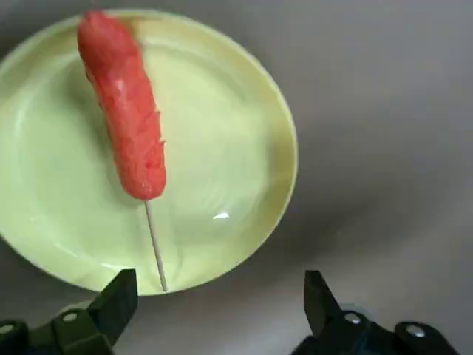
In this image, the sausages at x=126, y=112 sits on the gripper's left.
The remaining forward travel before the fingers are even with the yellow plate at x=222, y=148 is 3.7 centimeters.
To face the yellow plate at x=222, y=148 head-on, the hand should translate 0.2 centimeters left and 6.8 centimeters up.
